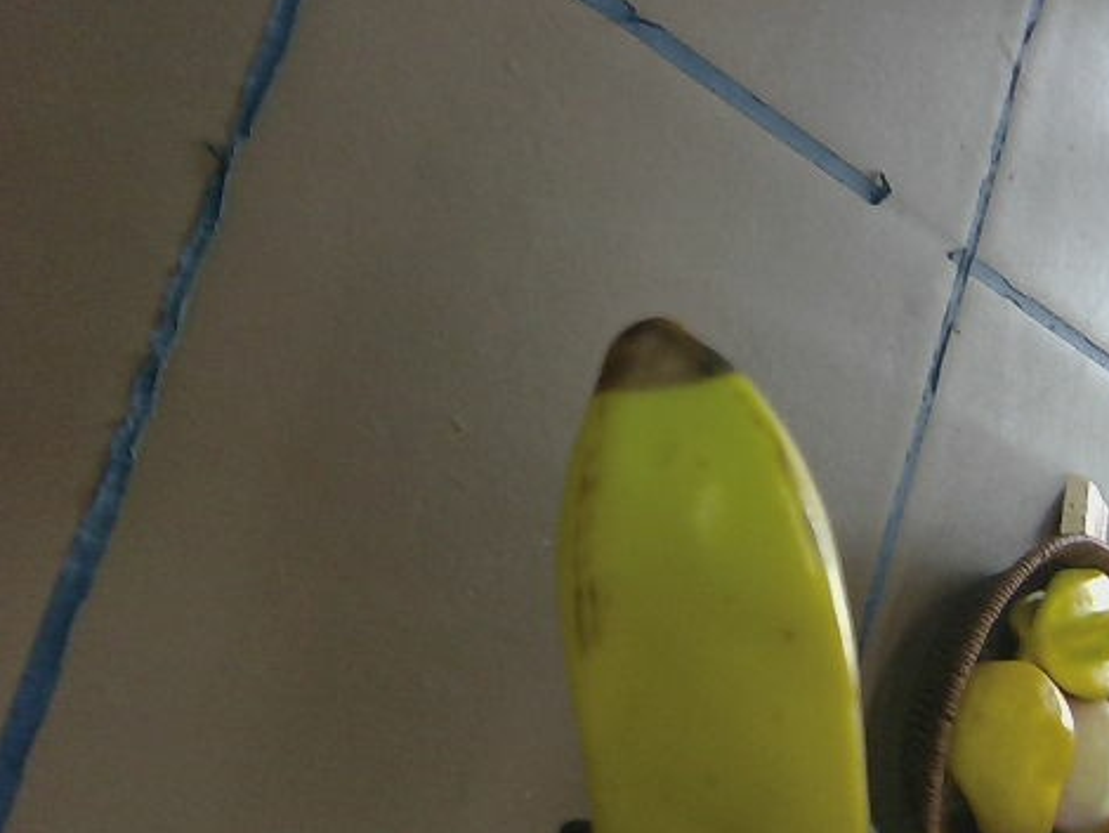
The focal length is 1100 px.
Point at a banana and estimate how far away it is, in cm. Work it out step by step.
Position in the image: (704, 612)
Edges: (561, 611), (840, 578)
Span in pixels = √((840 - 561)² + (611 - 578)²) = 281 px
Actual span ≈ 3.6 cm
Distance from the camera = focal length × actual span / span in pixels = 1100 × 3.6 / 281 = 14.1 cm
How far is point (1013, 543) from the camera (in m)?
0.674
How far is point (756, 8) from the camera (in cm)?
46.5
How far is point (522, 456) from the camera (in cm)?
40.8
